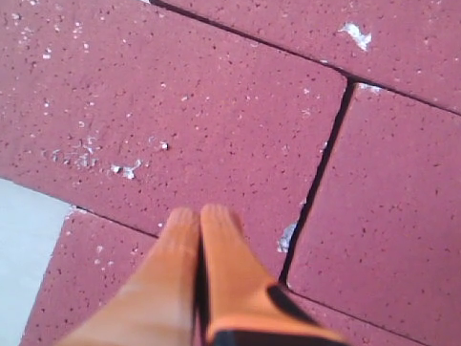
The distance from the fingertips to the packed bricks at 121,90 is 15.5 centimetres.
